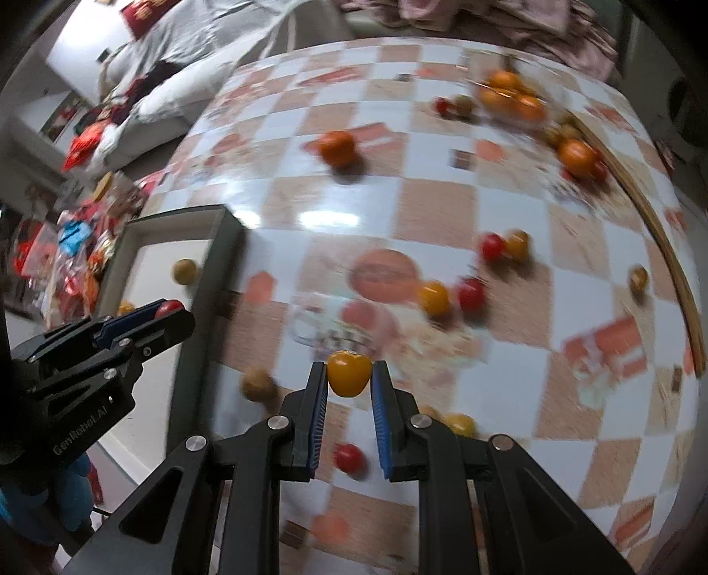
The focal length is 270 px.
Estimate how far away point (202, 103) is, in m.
0.911
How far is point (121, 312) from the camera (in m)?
0.240
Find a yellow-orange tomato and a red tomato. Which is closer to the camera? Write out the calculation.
Yellow-orange tomato: pixel (348, 368), depth ~ 11.5 cm
Red tomato: pixel (492, 244), depth ~ 16.5 cm
Depths: 11.5 < 16.5
Closer: yellow-orange tomato
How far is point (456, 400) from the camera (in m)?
0.161
